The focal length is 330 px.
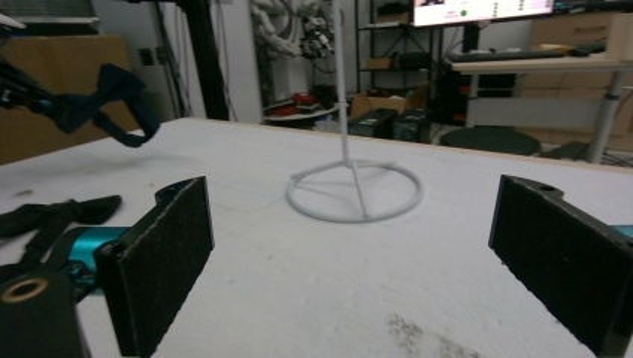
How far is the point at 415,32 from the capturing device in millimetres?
3017

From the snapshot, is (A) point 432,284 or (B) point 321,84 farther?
(B) point 321,84

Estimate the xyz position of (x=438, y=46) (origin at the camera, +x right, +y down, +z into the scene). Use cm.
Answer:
(109.9, -119.2, 293.0)

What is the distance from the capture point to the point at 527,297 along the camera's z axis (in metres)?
0.187

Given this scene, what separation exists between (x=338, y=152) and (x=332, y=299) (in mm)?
267

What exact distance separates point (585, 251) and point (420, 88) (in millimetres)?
2768

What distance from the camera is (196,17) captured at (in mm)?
1358

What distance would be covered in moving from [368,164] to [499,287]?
214 mm

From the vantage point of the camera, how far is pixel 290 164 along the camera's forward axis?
1.348 feet

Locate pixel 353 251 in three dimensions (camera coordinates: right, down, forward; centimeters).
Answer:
(2.7, 5.4, 24.0)

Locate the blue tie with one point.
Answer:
(105, 100)

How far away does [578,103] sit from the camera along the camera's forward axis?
155.9cm

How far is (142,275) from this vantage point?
0.063 m

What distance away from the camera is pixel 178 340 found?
7.00 inches

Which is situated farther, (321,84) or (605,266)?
(321,84)

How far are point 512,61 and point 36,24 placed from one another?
7.602ft

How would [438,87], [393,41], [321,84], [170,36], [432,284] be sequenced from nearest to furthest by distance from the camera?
1. [432,284]
2. [170,36]
3. [438,87]
4. [393,41]
5. [321,84]

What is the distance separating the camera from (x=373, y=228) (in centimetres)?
26.5
